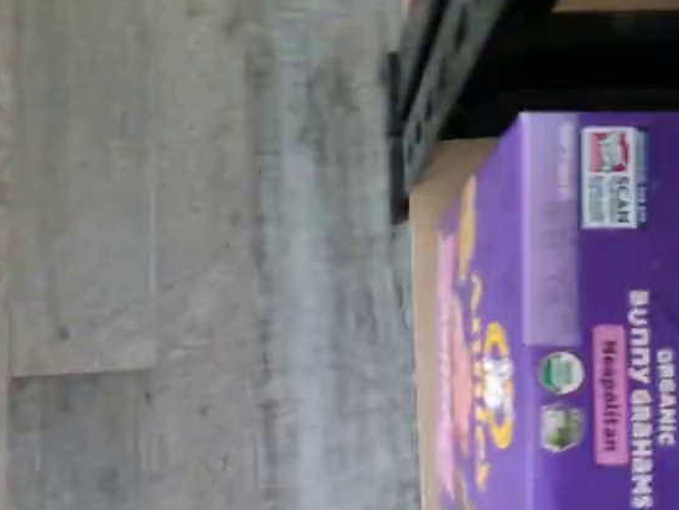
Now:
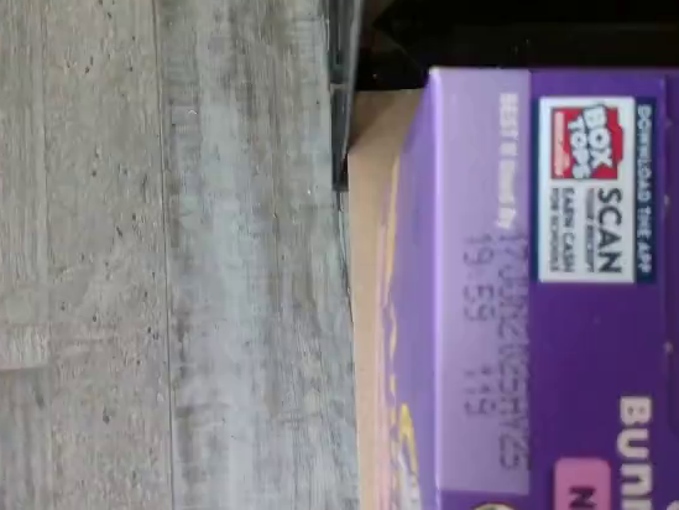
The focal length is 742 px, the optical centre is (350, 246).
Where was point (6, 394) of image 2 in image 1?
[120, 390]
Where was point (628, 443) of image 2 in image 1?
[635, 316]
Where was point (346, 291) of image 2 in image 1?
[401, 306]
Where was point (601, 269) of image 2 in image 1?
[618, 220]
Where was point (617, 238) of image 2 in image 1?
[627, 203]
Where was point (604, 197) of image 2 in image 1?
[619, 181]
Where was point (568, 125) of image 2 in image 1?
[598, 142]
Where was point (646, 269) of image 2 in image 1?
[643, 220]
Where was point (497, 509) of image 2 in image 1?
[561, 354]
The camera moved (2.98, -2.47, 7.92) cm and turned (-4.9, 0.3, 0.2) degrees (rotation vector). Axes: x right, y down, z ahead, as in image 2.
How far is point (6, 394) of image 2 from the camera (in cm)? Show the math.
In image 1: (120, 390)
Lens distortion: small
With the camera's turn undone = (120, 390) rotated by (4.9, -0.3, -0.2) degrees = (119, 326)
Disparity in x = 119 - 6 = 113 px
Pixels from centre = 119 - 350 = -231 px
Depth = (focal length · move right - pixels from centre · move ahead) / disparity = (742 · 2.98 - (-231) · 7.92) / 113 = (2211.16 - (-1829.52)) / 113 = 4040.68 / 113 = 35.8 cm
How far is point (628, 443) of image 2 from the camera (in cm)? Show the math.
In image 1: (635, 316)
Lens distortion: small
With the camera's turn undone = (635, 316) rotated by (4.9, -0.3, -0.2) degrees = (629, 251)
Disparity in y = 251 - 443 = -192 px
Pixels from centre = 251 - 246 = 5 px
Depth = (focal length · move down - pixels from centre · move ahead) / disparity = (742 · (-2.47) - 5 · 7.92) / (-192) = (-1832.74 - 39.6) / (-192) = -1872.34 / (-192) = 9.8 cm
